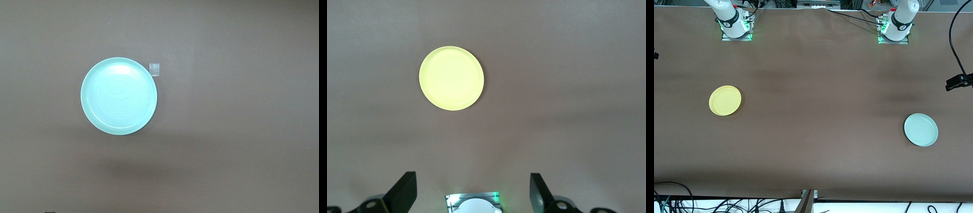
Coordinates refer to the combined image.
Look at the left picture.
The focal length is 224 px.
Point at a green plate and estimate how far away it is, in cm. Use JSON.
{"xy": [119, 95], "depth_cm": 54.9}
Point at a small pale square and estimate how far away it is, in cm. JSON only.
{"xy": [154, 68], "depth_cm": 53.6}
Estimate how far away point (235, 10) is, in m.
0.50
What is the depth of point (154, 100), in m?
0.54
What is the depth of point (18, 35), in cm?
53.5
